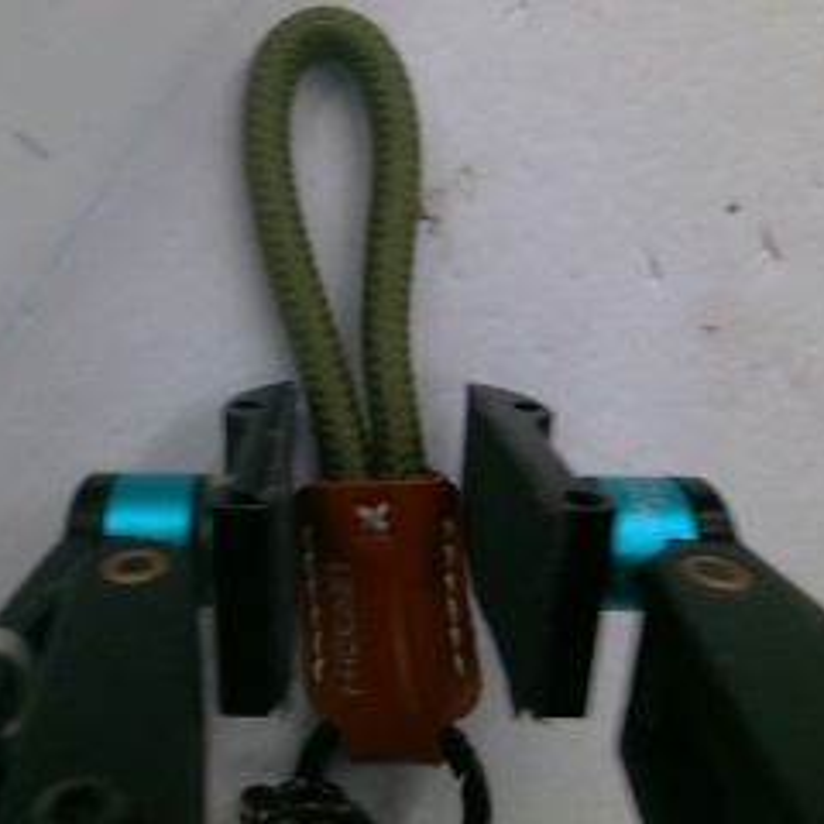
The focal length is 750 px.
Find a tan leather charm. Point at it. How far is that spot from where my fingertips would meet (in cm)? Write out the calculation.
Where the fingertips would meet: at (372, 461), depth ~ 11.4 cm
Tan leather charm: at (393, 671), depth ~ 9.7 cm
Forward = object depth - fingertip depth = 9.7 - 11.4 = -1.7 cm
Right of the fingertips ~ 0.1 cm
Down from the fingertips ~ 2.6 cm
Straight-line distance = sqrt(forward**2 + right**2 + down**2) = sqrt((-1.7)**2 + 0.1**2 + 2.6**2) = 3.1 cm
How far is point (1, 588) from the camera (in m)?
0.105
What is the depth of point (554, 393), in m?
0.116
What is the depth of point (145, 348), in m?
0.108
